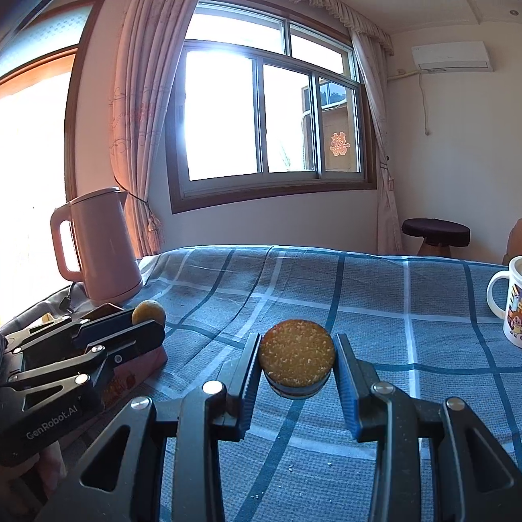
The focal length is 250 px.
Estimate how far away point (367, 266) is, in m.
0.372
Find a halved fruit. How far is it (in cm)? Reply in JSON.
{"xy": [296, 357], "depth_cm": 10.3}
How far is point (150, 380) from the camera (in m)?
0.223
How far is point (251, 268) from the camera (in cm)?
42.7
